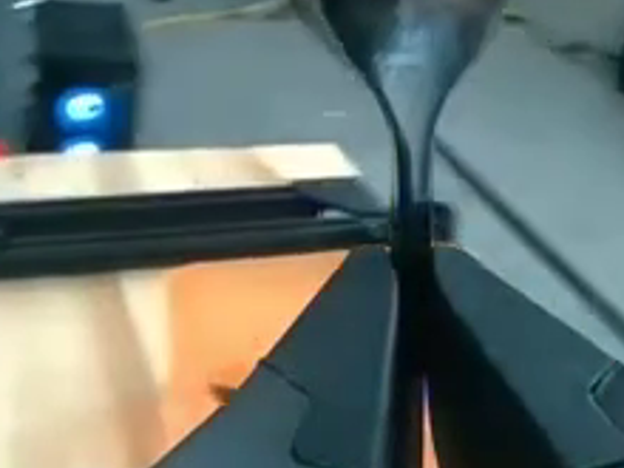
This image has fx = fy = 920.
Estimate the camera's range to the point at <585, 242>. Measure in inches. 100.4 inches.
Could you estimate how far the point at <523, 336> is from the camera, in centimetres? 8.2 centimetres.
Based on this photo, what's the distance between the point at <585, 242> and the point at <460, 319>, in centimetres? 257.4 centimetres.
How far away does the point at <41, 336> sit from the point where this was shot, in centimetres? 56.3 centimetres.
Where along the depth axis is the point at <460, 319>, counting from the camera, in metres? 0.088 metres.
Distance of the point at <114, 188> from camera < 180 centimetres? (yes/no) Yes.
